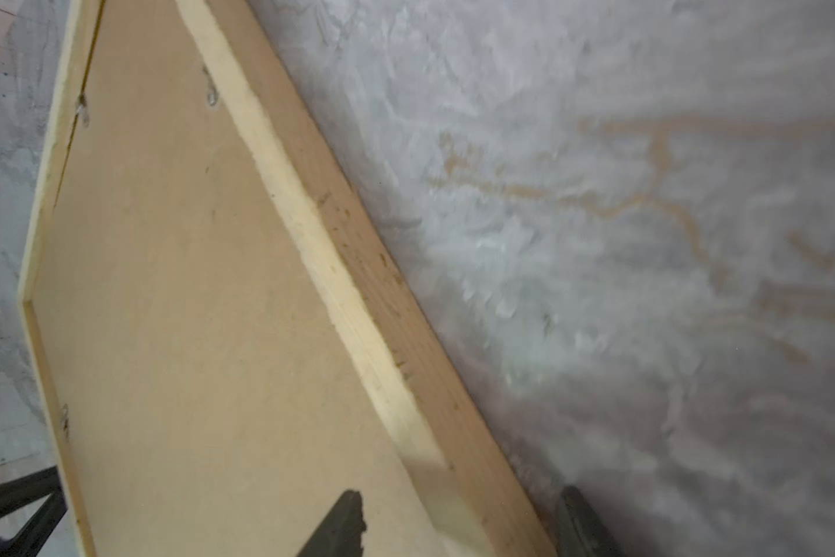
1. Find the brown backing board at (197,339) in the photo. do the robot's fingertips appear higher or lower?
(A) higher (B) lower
B
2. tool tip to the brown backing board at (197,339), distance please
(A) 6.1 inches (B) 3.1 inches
A
